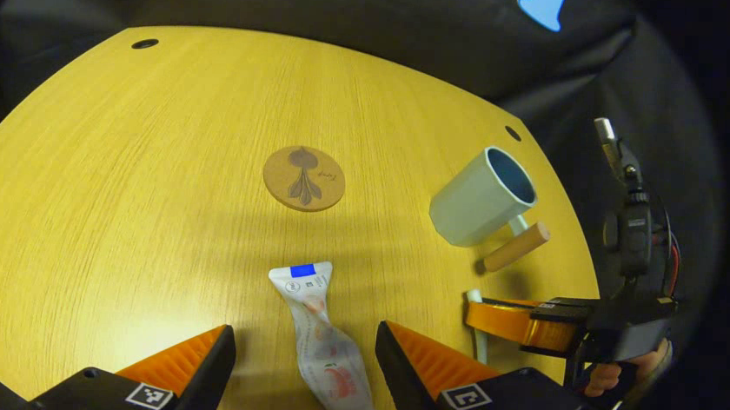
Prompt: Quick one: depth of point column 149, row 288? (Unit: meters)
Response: ~0.134 meters

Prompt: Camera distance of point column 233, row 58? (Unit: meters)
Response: ~0.301 meters

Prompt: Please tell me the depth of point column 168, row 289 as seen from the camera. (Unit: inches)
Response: ~5.5 inches

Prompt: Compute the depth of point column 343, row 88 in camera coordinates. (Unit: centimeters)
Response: ~34.2 centimeters

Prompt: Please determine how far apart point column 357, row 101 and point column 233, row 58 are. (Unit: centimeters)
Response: ~18.5 centimeters

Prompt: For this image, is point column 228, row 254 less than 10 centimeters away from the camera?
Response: no

